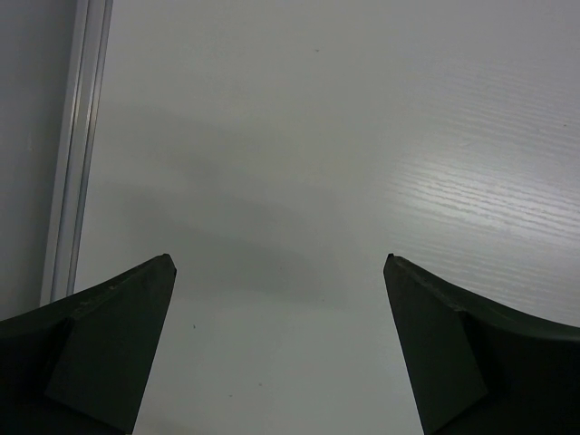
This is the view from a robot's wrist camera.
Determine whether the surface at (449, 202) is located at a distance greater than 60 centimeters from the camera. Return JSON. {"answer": false}
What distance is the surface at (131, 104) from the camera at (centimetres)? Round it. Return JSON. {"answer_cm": 27}
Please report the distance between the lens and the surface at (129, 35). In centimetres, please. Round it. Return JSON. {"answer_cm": 26}
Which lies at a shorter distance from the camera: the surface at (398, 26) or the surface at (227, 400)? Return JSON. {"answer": "surface at (398, 26)"}
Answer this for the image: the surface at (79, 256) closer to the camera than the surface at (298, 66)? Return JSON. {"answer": false}
